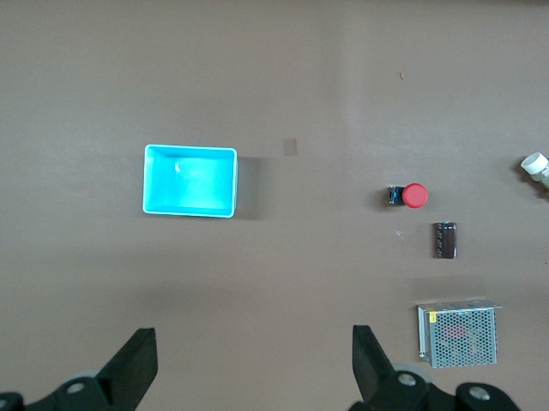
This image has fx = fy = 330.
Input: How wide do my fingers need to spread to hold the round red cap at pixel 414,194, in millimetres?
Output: 38
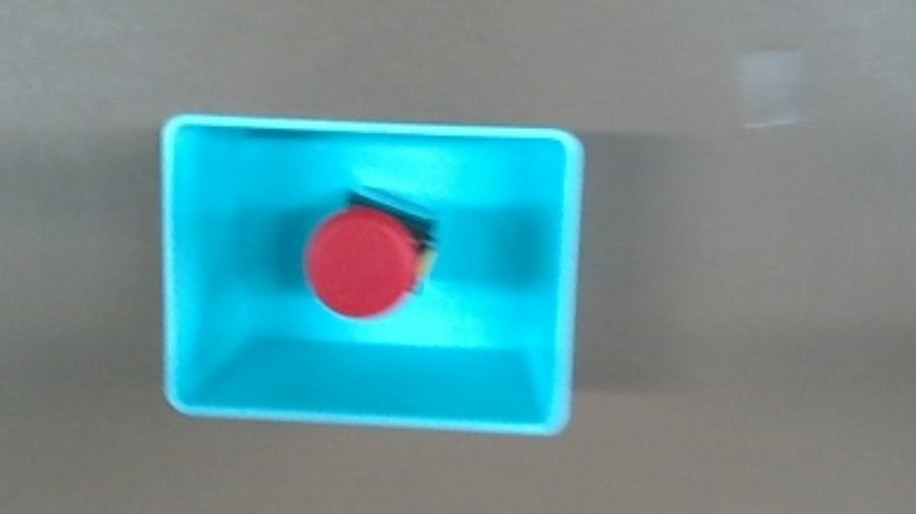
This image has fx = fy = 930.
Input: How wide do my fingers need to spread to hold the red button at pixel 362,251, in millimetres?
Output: 38
